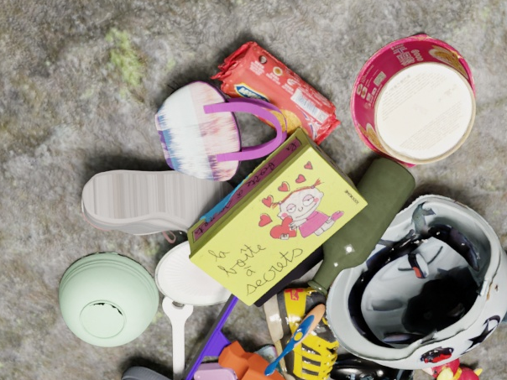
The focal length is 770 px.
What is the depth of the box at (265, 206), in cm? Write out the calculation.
Edge pixels: (212, 278), (336, 165)
Real span parallel to the image plane ≈ 22.4 cm
Apparent span = √((336 - 212)² + (278 - 165)²) = 168 px
Depth = focal length × real span / apparent span = 770 × 22.4 / 168 = 102.7 cm
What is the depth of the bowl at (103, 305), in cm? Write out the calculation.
Edge pixels: (58, 298), (159, 298)
Real span parallel to the image plane ≈ 15.1 cm
Apparent span = 159 - 58 = 101 px
Depth = focal length × real span / apparent span = 770 × 15.1 / 101 = 115.1 cm
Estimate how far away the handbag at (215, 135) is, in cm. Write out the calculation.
Edge pixels: (157, 130), (286, 130)
Real span parallel to the image plane ≈ 16.9 cm
Apparent span = 286 - 157 = 129 px
Depth = focal length × real span / apparent span = 770 × 16.9 / 129 = 100.9 cm
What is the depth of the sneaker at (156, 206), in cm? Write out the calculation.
Edge pixels: (82, 190), (229, 190)
Real span parallel to the image plane ≈ 20.9 cm
Apparent span = 229 - 82 = 147 px
Depth = focal length × real span / apparent span = 770 × 20.9 / 147 = 109.5 cm
